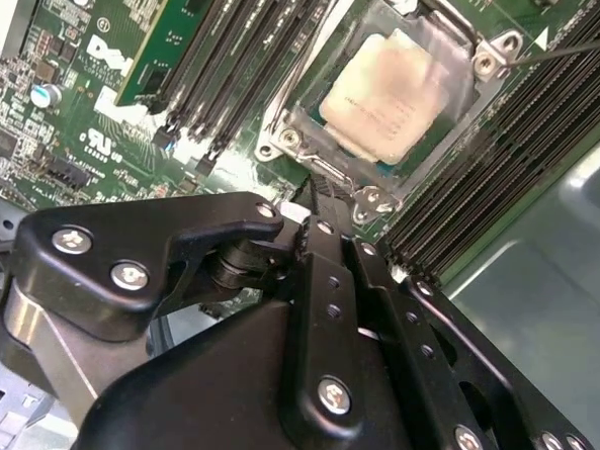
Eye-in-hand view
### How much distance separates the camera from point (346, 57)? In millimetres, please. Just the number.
161

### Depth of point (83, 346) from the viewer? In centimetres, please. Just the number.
6.4

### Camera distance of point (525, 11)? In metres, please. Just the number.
0.156

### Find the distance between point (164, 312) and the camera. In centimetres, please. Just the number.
9.3

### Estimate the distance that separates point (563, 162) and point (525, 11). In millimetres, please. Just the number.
69

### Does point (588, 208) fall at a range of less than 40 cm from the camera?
yes

